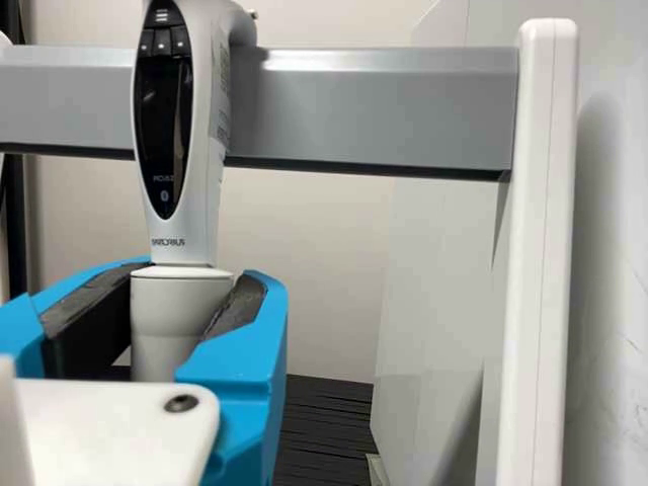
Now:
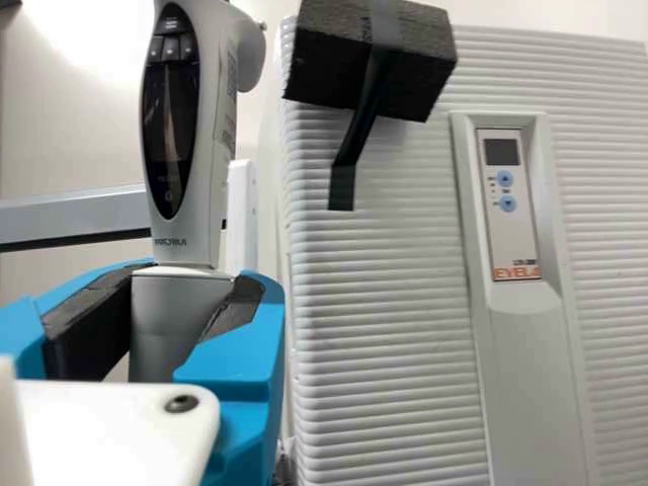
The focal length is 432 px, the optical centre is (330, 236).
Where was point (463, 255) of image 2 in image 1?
out of view
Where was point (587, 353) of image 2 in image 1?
out of view
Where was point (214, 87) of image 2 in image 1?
moved
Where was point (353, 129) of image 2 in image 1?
out of view
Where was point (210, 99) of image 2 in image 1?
moved
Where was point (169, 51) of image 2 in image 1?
moved
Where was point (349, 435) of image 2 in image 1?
out of view
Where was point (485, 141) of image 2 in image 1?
out of view
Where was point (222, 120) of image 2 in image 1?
moved
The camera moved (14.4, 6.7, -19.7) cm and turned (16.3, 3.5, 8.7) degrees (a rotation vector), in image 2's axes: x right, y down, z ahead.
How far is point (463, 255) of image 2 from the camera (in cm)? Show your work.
In image 1: out of view, so can't triangulate
Depth by eye ≈ 36.7 cm
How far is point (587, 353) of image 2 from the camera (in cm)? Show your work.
In image 1: out of view, so can't triangulate
Depth by eye ≈ 37.2 cm
